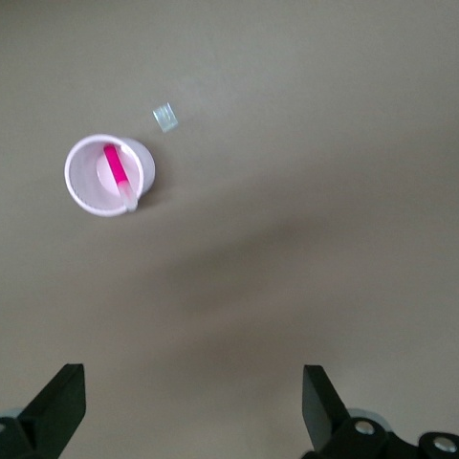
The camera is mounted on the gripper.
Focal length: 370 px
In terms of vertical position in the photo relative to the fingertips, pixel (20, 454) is further down.
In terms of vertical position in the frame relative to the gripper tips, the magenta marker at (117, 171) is further up.
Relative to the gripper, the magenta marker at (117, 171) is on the left.
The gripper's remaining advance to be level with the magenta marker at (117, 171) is 28 cm.
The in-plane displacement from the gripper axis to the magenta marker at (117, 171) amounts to 11 cm left and 11 cm up.
